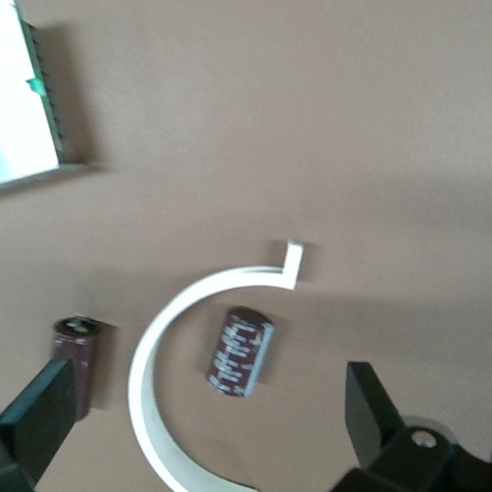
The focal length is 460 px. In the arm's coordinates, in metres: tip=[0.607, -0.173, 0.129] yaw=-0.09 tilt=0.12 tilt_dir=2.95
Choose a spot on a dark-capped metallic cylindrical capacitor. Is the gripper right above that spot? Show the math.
Dark-capped metallic cylindrical capacitor: pixel (247, 328)
Going straight down, the gripper lands at: (249, 293)
Error right in the image ~ 0.002 m
Error up in the image ~ -0.013 m
Image right, in the arm's axes = (cos(yaw), sin(yaw)) = (cos(-0.09), sin(-0.09)) = (0.996, -0.090)
Image up, in the arm's axes = (-sin(yaw), cos(yaw)) = (0.090, 0.996)
Move = error right * image right + error up * image up = 0.002 * (0.996, -0.090) + (-0.013) * (0.090, 0.996) = (0.001, -0.013) m
Target = tip + move = (0.607, -0.173) + (0.001, -0.013) = (0.608, -0.186) m
Length of the move = sqrt(0.001**2 + (-0.013)**2) = 0.013 m
Lined up (within 0.02 m)? 0.013 < 0.02, so yes
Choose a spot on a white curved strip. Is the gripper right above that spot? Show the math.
White curved strip: pixel (172, 465)
Going straight down, the gripper lands at: (249, 293)
Error right in the image ~ -0.049 m
Error up in the image ~ -0.110 m
Image right, in the arm's axes = (cos(yaw), sin(yaw)) = (cos(-0.09), sin(-0.09)) = (0.996, -0.090)
Image up, in the arm's axes = (-sin(yaw), cos(yaw)) = (0.090, 0.996)
Move = error right * image right + error up * image up = -0.049 * (0.996, -0.090) + (-0.110) * (0.090, 0.996) = (-0.059, -0.105) m
Target = tip + move = (0.607, -0.173) + (-0.059, -0.105) = (0.548, -0.278) m
Length of the move = sqrt((-0.059)**2 + (-0.105)**2) = 0.120 m
Lined up (within 0.02 m)? 0.120 >= 0.02, so no
